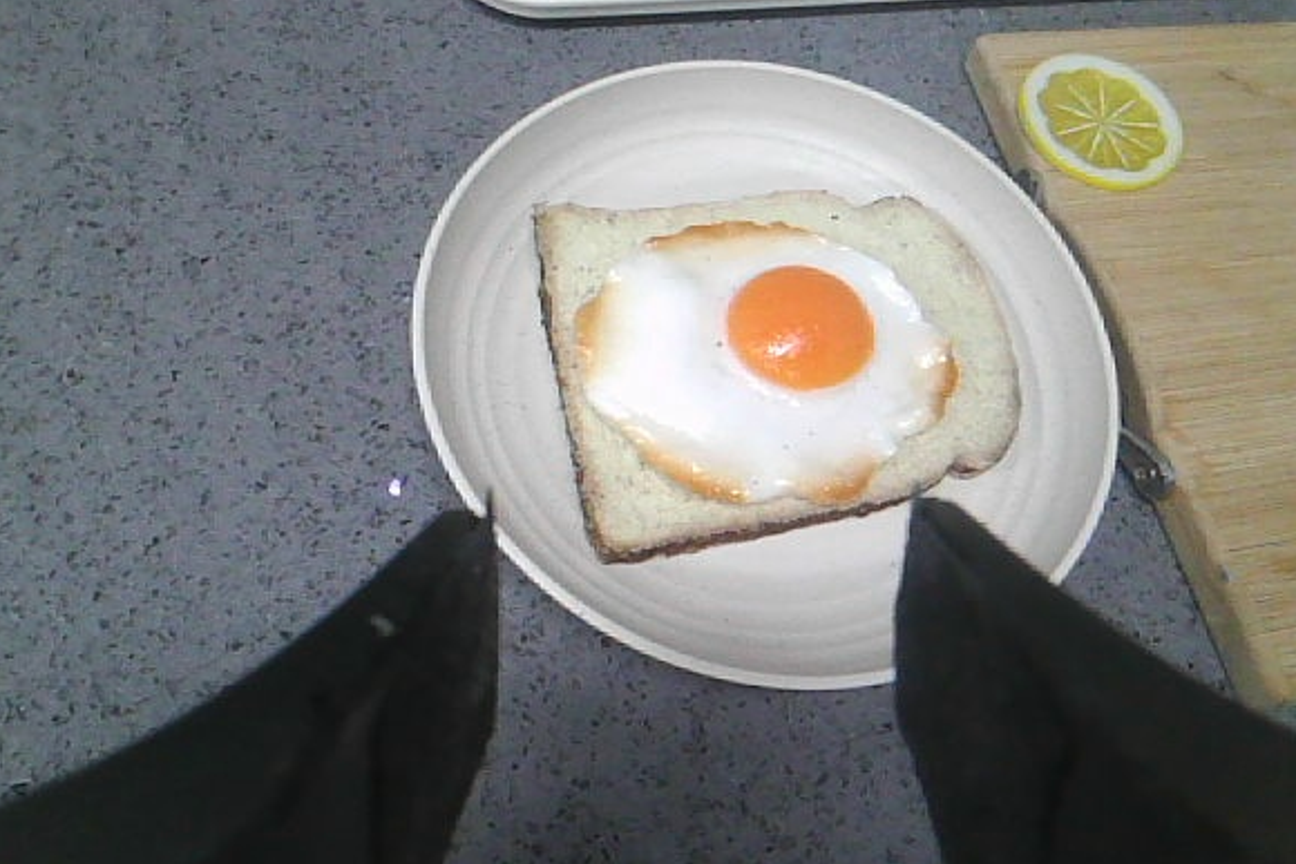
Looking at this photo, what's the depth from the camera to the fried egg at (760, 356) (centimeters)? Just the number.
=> 29.8
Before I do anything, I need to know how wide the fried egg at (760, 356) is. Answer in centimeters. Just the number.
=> 9.0
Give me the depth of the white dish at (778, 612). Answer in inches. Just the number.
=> 11.2
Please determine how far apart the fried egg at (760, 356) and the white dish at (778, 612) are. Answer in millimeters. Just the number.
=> 68
